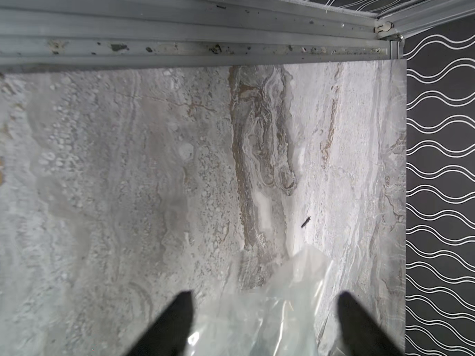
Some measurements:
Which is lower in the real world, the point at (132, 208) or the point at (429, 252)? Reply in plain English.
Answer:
The point at (132, 208) is lower.
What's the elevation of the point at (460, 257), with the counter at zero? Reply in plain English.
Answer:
It's 7.8 cm up.
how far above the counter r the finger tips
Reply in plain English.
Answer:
I'd estimate 8.4 cm.
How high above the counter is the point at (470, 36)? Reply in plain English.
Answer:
Its height is 7.4 cm.
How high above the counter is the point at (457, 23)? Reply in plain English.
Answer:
Its height is 5.8 cm.
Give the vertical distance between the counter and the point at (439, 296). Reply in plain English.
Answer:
Its height is 4.9 cm.
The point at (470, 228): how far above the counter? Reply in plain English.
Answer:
Its height is 8.9 cm.
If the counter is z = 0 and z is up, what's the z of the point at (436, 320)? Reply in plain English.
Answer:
Its height is 4.6 cm.
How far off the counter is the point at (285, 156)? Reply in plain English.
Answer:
Its height is 0.0 cm.
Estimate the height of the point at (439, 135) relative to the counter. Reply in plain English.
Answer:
It's 3.6 cm up.
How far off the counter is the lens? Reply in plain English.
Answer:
It's 15.0 cm up.
